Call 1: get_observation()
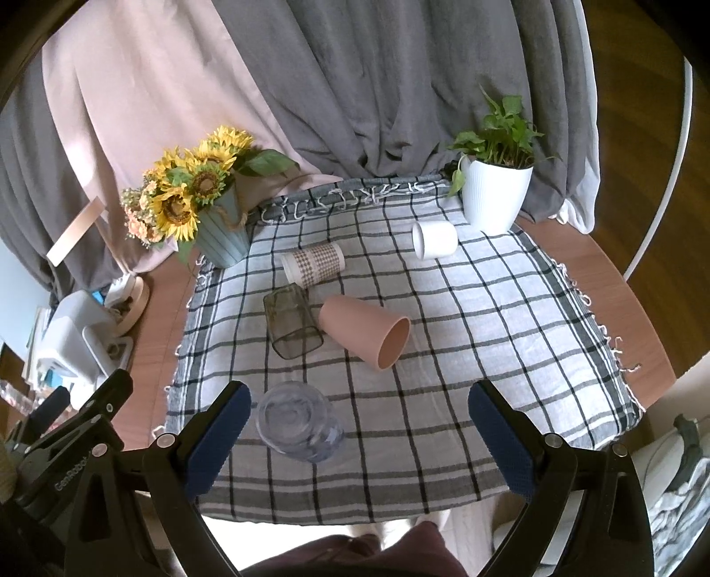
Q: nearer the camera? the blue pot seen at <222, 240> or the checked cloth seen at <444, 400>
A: the checked cloth
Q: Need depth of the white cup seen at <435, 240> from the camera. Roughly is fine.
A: 41 cm
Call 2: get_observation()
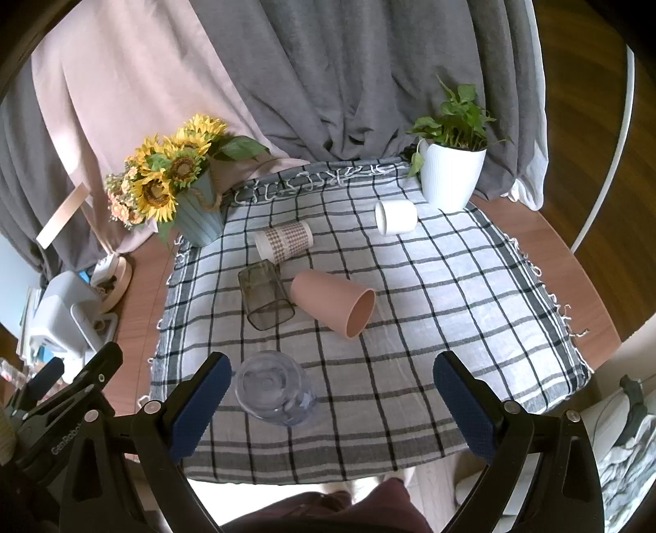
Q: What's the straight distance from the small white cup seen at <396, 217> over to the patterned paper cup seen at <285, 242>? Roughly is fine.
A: 19 cm
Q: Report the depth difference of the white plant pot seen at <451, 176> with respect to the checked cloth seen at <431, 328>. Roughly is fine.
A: 7 cm
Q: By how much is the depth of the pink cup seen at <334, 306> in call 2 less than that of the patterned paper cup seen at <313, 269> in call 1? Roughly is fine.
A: 11 cm
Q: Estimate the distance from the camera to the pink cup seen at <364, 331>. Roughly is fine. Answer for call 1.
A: 32 cm
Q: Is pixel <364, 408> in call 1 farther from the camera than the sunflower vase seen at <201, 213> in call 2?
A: nope
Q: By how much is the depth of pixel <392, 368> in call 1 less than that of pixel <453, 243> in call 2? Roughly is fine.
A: 8 cm
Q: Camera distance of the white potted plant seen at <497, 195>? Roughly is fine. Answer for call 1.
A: 41 cm
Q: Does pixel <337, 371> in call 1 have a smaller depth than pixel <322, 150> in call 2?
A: yep
